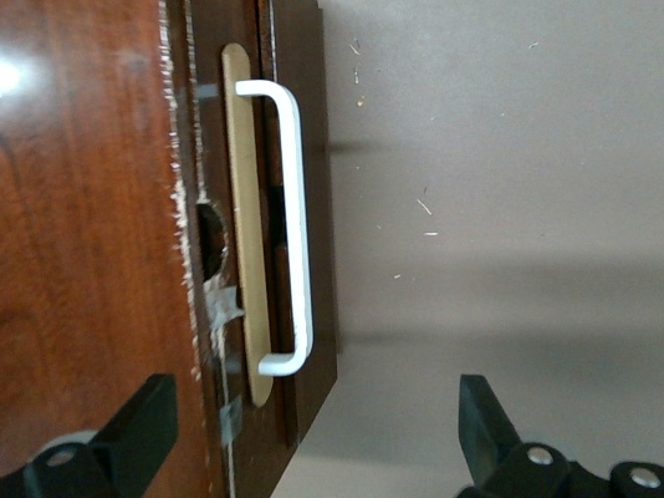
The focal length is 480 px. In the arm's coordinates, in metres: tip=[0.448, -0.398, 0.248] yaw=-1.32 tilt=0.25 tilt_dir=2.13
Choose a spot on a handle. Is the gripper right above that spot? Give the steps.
Handle: pixel (297, 228)
Spot straight below the gripper: (408, 230)
Offset right in the image ≈ -0.040 m
Offset up in the image ≈ 0.034 m
Image right, in the arm's axes = (cos(yaw), sin(yaw)) = (cos(-1.32), sin(-1.32)) = (0.248, -0.969)
Image up, in the arm's axes = (-sin(yaw), cos(yaw)) = (0.969, 0.248)
Move = offset right × image right + offset up × image up = -0.040 × (0.248, -0.969) + 0.034 × (0.969, 0.248) = (0.023, 0.047) m
Goal = tip + move = (0.448, -0.398) + (0.023, 0.047) = (0.471, -0.351) m
Length of the move = √(0.023² + 0.047²) = 0.052 m
Lined up (within 0.02 m)? 0.052 ≥ 0.02, so no
